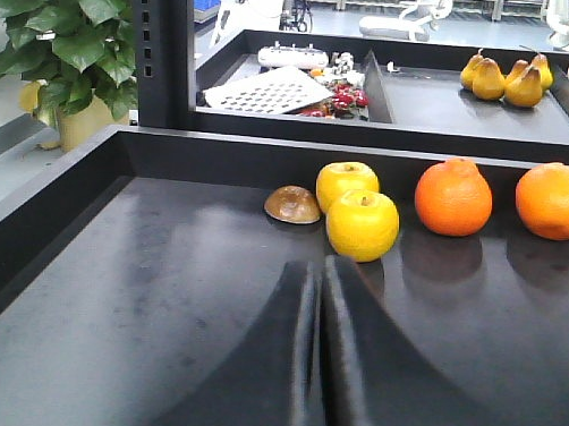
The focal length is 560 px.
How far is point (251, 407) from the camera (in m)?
0.067
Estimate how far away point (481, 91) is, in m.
1.328
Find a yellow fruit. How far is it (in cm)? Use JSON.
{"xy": [363, 220], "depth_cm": 65.7}
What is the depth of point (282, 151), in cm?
82.6
